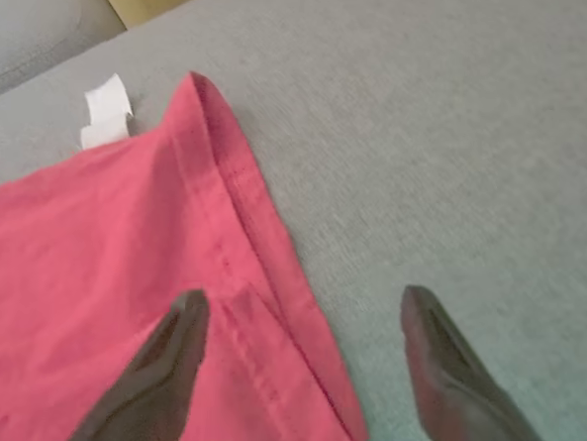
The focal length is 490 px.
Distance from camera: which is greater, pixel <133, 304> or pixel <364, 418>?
pixel <133, 304>

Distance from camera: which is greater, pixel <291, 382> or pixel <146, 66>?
pixel <146, 66>

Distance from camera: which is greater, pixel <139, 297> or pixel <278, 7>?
pixel <278, 7>

